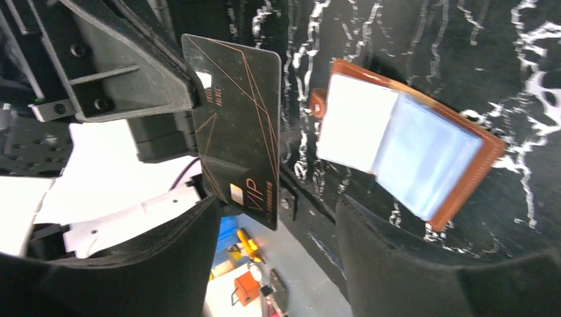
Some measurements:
camera depth of pixel (320,148) - 30.9 centimeters.
pixel (258,68) compared to pixel (25,88), nearer - Pixel (258,68).
closer one (pixel (86,47), pixel (479,128)) - Pixel (86,47).
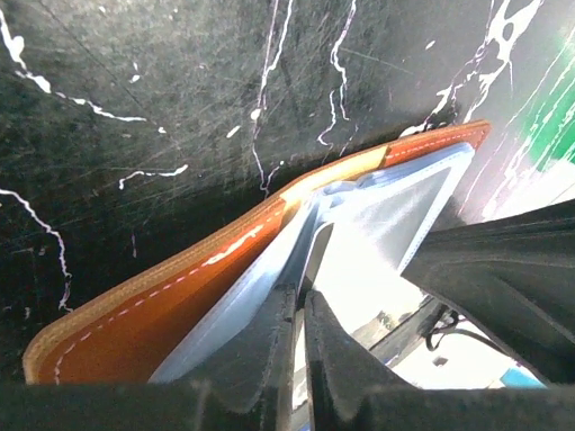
camera depth of pixel (212,199) - 10.1 centimeters.
pixel (406,78) compared to pixel (33,262), nearer - Pixel (33,262).
closer one (pixel (438,171), pixel (83,293)) - Pixel (83,293).
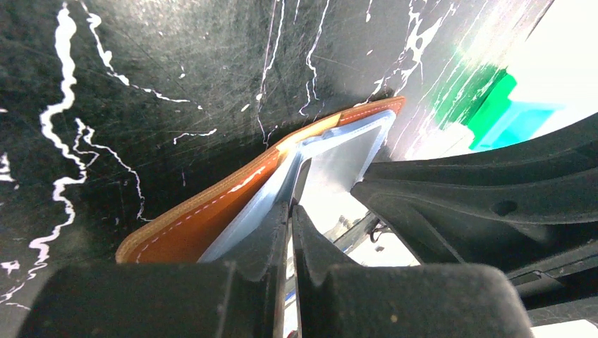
camera depth of pixel (217,197) - 9.7 centimeters.
pixel (579,170) compared to pixel (226,306), nearer - Pixel (226,306).
closer one (pixel (120,149), pixel (257,110)) - Pixel (120,149).
